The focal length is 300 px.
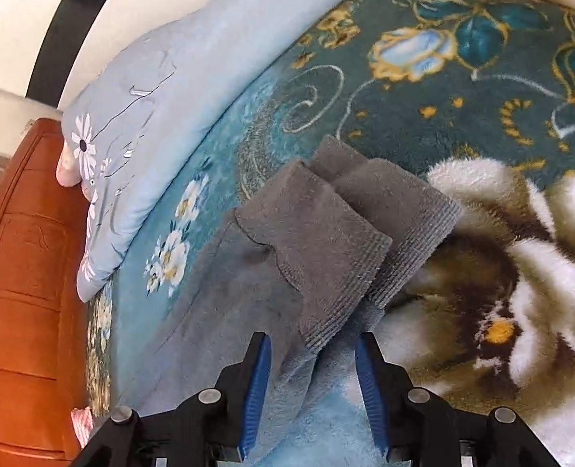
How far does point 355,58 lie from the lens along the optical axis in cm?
23.1

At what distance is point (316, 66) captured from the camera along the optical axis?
0.272 meters

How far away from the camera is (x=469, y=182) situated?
0.419ft

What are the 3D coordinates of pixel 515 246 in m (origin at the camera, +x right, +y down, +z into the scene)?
(0.100, 0.003, 0.103)

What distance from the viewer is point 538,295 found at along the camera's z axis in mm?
89

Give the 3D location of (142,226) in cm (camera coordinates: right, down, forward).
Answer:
(-30.4, -2.1, 56.8)

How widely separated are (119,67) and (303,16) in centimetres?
95.4

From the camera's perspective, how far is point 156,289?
1.380 feet

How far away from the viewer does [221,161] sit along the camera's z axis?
14.02 inches

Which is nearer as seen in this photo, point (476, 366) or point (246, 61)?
point (476, 366)

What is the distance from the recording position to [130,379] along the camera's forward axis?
43.1cm

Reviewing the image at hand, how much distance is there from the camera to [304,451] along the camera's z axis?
148mm

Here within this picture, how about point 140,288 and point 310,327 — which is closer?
point 310,327

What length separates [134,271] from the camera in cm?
54.4

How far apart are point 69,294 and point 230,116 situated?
1.041m

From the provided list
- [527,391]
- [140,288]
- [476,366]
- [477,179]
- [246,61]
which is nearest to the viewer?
[527,391]

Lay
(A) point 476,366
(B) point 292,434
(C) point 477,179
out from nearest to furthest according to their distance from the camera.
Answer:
(A) point 476,366 < (C) point 477,179 < (B) point 292,434

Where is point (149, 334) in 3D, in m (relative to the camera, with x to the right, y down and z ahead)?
(-0.216, 0.149, 0.403)

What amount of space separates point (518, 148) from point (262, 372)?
0.513 ft

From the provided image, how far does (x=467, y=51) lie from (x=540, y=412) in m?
0.214

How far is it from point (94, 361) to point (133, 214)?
0.550m

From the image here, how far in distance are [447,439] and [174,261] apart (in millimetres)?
389

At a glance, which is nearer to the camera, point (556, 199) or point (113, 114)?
point (556, 199)
